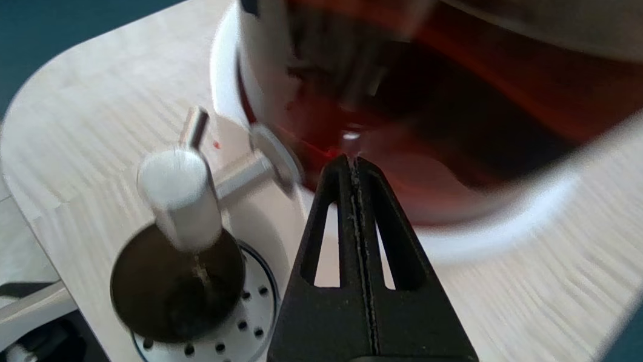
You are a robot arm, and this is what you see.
camera range to the tap at [182, 200]: 13 cm
est. distance the spot at pixel [151, 58] to the cup at [177, 285]: 36 cm
farther from viewpoint the cup at [177, 285] vs the spot at pixel [563, 342]: The spot at pixel [563, 342]
depth to the spot at pixel [243, 103]: 18 cm
the spot at pixel [122, 108] camera distance: 44 cm
distance between the tap at [182, 200] and the spot at pixel [243, 103]: 7 cm
the spot at pixel [471, 302] / the spot at pixel [33, 213] distance: 45 cm
